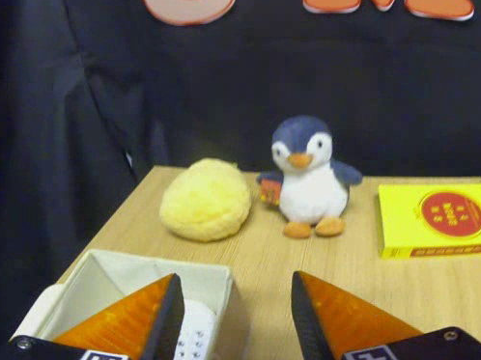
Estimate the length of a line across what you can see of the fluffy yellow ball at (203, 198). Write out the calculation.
True size ~ 14.6 cm
Edges: (168, 187), (247, 213)
Size in pixels = sqrt((247 - 168)**2 + (213 - 187)**2) = 83 px
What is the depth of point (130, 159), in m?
1.072
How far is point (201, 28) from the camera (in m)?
0.725
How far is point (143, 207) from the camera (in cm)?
67.2
